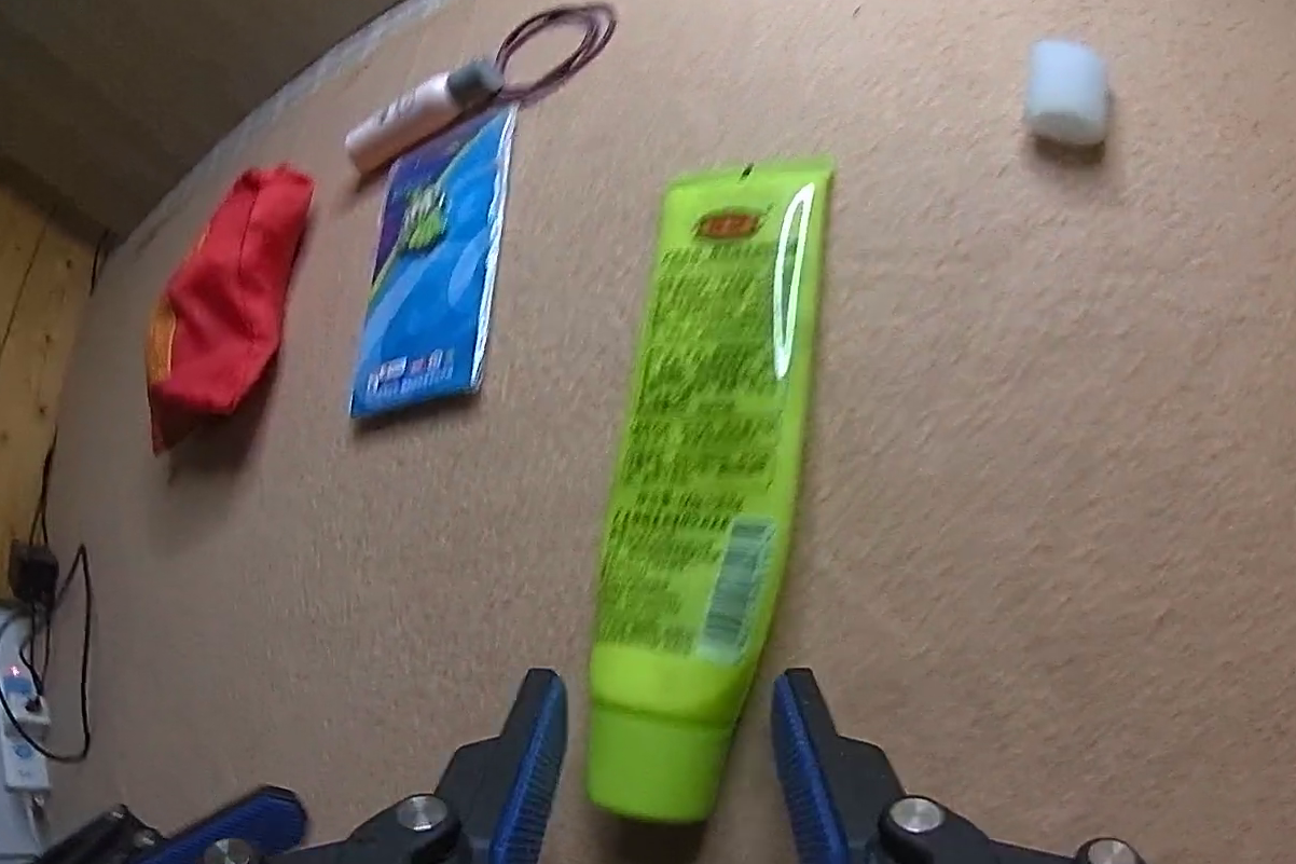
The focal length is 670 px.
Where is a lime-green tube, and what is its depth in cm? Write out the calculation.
Pixel: (718, 414)
Endpoints: (614, 469), (797, 501)
Span in the image = √((797 − 614)² + (501 − 469)²) = 186 px
Actual span ≈ 3.9 cm
Depth = focal length × actual span ÷ span in the image = 670 × 3.9 ÷ 186 = 14.0 cm
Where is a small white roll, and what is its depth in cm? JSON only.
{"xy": [1069, 91], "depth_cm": 11.1}
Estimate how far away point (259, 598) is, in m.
0.219
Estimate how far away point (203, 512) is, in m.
0.252
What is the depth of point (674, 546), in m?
0.129
